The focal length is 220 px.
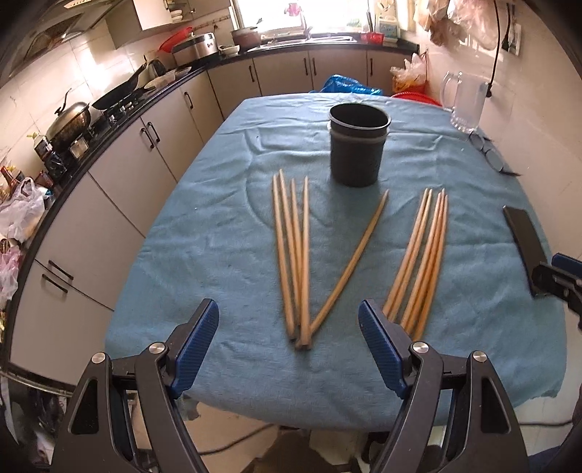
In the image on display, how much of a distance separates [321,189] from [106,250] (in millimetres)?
891

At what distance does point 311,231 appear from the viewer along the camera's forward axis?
272mm

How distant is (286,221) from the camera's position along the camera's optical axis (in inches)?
11.00

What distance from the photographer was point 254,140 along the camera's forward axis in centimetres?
41.3

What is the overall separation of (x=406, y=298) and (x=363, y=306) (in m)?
0.13

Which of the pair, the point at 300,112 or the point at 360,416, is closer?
the point at 360,416

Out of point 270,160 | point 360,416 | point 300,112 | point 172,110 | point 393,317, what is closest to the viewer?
point 360,416

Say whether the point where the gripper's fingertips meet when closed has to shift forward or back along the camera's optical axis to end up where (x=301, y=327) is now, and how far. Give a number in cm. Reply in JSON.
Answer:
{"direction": "forward", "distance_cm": 7.0}

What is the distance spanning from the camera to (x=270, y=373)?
7.16 inches

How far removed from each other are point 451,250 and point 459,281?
1.69 inches

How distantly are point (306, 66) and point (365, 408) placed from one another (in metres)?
1.59

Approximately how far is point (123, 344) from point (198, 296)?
0.14 meters

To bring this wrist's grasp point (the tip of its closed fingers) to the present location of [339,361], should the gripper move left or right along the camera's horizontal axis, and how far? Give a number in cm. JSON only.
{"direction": "right", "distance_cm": 4.7}

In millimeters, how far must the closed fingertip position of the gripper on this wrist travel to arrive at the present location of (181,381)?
79

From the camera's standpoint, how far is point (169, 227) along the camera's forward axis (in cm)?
30.9

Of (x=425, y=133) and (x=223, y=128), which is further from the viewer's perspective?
(x=223, y=128)

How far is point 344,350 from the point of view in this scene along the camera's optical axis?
0.19 metres

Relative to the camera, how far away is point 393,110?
0.44m

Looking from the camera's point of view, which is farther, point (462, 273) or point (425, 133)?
point (425, 133)

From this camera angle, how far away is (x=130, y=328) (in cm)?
22.4

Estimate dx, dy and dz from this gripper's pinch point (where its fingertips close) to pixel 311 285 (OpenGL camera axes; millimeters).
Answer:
(24, -11, -102)

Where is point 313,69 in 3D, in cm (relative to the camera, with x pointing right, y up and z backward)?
(15.4, 111.3, -111.5)

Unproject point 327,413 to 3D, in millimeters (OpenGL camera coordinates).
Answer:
(34, -151, -154)

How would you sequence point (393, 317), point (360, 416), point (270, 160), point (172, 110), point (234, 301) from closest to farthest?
point (360, 416) < point (393, 317) < point (234, 301) < point (270, 160) < point (172, 110)

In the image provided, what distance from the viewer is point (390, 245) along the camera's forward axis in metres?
0.24

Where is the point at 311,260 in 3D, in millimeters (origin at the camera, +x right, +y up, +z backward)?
(25, -20, -250)

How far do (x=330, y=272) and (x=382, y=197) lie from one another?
0.437ft
